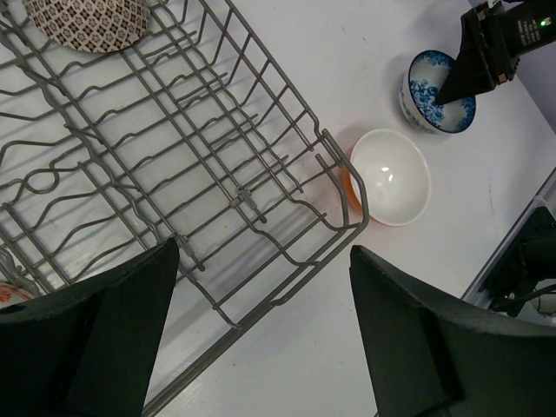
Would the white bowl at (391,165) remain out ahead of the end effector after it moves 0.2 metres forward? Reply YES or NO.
YES
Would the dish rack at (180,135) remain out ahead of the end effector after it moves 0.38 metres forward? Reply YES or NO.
NO
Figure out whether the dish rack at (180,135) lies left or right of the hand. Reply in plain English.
In this image, the dish rack at (180,135) sits on the gripper's left.
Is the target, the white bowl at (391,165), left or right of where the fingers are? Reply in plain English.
Horizontally, the white bowl at (391,165) is offset from the gripper to the right.
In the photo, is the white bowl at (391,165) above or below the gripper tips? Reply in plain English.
In the photo, the white bowl at (391,165) is above the gripper tips.
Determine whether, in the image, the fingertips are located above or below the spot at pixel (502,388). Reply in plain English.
In the image, the fingertips are above the spot at pixel (502,388).
